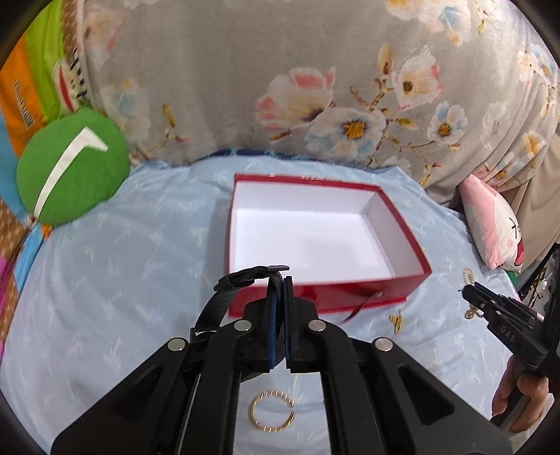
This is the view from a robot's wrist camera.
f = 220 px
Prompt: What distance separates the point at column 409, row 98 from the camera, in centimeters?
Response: About 41.1cm.

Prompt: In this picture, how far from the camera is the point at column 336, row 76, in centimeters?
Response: 38.6cm or so.

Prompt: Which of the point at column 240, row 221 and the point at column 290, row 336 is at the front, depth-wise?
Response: The point at column 290, row 336 is nearer the lens.

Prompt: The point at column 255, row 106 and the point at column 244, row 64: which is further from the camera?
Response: The more distant is the point at column 255, row 106.

